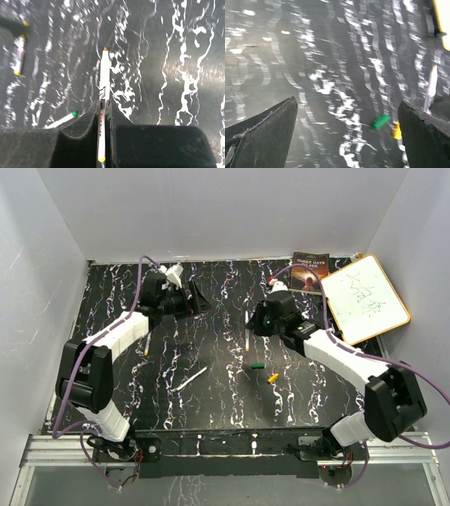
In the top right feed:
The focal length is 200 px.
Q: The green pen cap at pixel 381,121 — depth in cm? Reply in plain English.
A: I'd say 37.8 cm.
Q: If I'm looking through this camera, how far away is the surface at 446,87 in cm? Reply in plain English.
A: The surface at 446,87 sits about 57.7 cm away.
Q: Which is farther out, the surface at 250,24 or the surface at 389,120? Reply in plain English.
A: My answer is the surface at 389,120.
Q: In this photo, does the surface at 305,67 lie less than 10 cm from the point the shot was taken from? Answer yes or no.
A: No
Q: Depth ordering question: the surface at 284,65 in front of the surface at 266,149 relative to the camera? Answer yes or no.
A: No
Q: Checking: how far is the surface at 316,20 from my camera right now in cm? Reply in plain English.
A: Maybe 29.4 cm.
